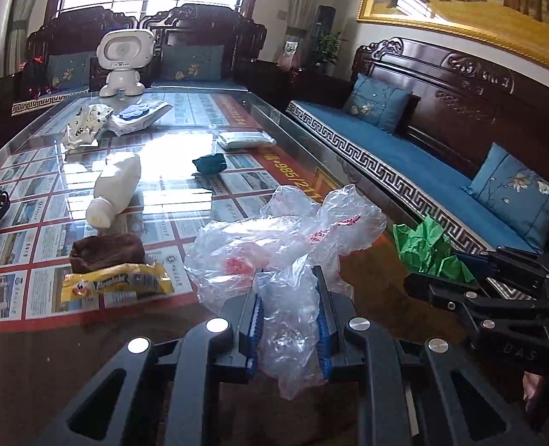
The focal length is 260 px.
Prompt: Work out how far the spot at (505, 137) is from the camera's viewpoint.
Response: 84.6 cm

Prompt: Could you estimate how much farther the spot at (135, 312) is from the camera than the green paper seen at (427, 246)?
Response: 6.0 cm

Prompt: how far the dark teal wad seen at (209, 164) from the white bottle seen at (115, 187)
Response: 17.8 cm

Prompt: Distance of the spot at (165, 59) from the lens?
Response: 163.2 cm

Prompt: Along the viewing direction, how far away is the blue bench seen at (414, 166)?
Response: 102.9 cm

